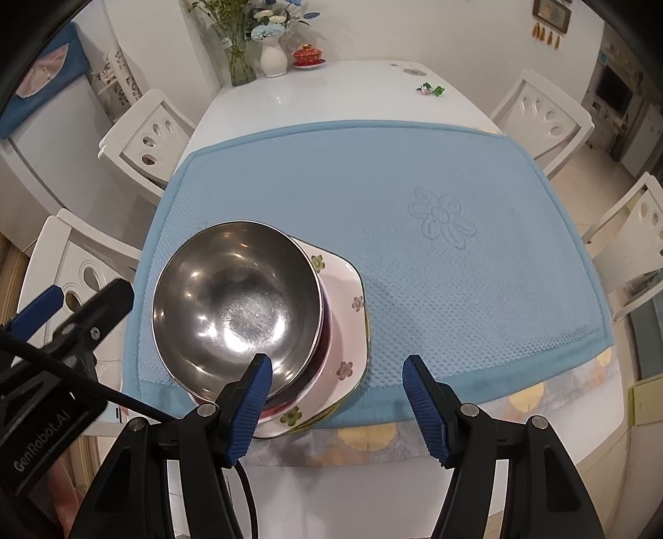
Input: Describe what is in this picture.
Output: A black gripper with blue pads reaches toward a stack of dishes topped by a metal bowl, on a white table with a blue mat and white chairs around it.
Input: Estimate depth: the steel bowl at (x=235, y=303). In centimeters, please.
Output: Approx. 17 centimeters
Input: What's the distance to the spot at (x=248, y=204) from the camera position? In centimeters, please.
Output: Approx. 34 centimeters
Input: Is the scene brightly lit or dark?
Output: Brightly lit
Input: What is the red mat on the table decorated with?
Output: The mat is blue, with a flower design.
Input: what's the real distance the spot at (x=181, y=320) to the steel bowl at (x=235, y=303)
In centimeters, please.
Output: Approx. 4 centimeters
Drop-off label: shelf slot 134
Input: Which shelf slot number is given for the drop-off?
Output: Slot 134
